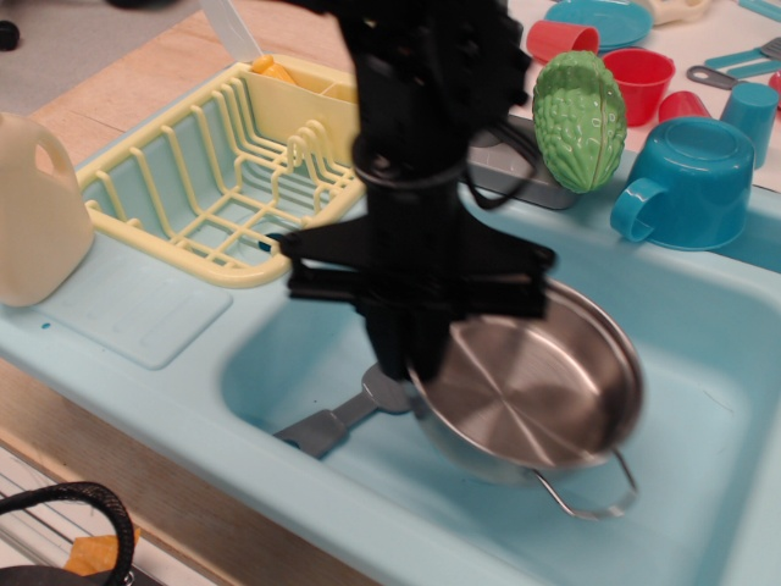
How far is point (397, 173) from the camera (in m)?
0.231
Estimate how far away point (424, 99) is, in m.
0.212
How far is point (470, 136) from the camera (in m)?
0.224
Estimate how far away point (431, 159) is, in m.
0.229
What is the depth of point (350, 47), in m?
0.227
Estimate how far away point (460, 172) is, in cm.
23.4
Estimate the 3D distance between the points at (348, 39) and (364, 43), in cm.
0.7
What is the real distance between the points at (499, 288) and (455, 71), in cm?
10.2
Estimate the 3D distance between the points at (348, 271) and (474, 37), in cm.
10.7
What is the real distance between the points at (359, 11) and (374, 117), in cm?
6.0
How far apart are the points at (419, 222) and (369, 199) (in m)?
0.019
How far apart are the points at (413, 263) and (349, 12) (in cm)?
11.0
